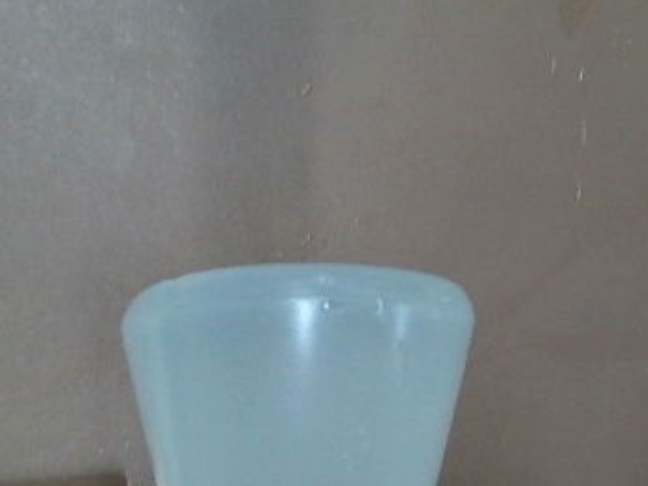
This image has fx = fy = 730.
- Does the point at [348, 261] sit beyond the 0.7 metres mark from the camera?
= No.
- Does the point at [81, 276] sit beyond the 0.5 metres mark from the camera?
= No.
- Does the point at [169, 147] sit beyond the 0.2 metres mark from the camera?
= Yes.
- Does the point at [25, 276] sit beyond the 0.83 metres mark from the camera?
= No.
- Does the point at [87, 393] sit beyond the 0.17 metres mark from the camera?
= Yes.
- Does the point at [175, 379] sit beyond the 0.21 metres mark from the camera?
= No.
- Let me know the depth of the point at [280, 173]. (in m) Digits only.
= 0.359
